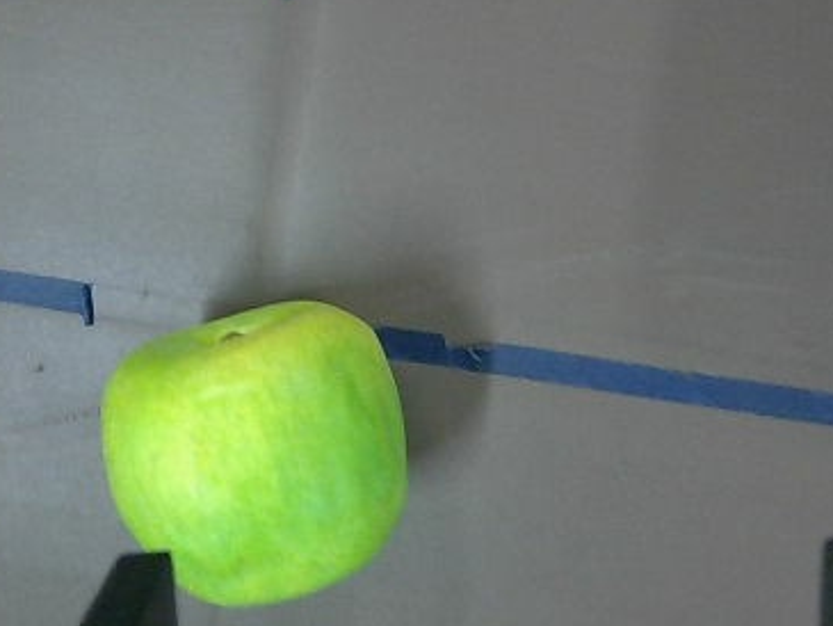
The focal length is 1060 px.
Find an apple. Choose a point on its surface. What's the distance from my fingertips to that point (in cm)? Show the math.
Where the fingertips would meet: at (491, 570), depth ≈ 16.0 cm
Apple: at (254, 426), depth ≈ 25.7 cm
Forward = object depth − fingertip depth = 25.7 − 16.0 = 9.7 cm
Right of the fingertips ≈ -5.0 cm
Down from the fingertips ≈ 0.0 cm
Total distance = √(forward² + right² + down²) = √(9.7² + (-5.0)² + 0.0²) = 10.9 cm
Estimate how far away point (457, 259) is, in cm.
31.9
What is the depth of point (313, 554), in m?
0.26
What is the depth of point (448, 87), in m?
0.31
